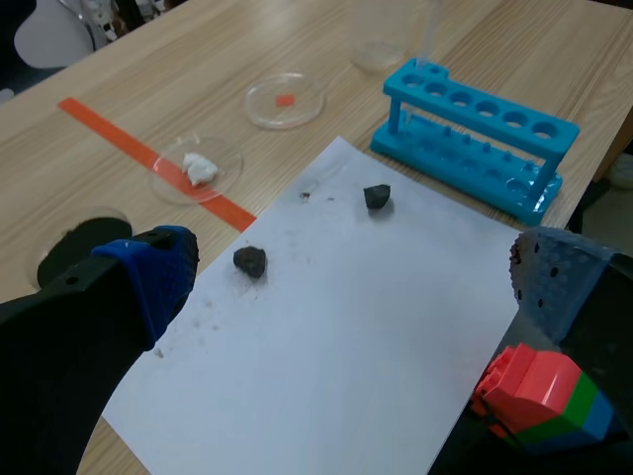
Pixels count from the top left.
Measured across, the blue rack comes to 0.076 metres.
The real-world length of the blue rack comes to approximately 0.159 metres.
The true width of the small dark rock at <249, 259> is 0.024 metres.
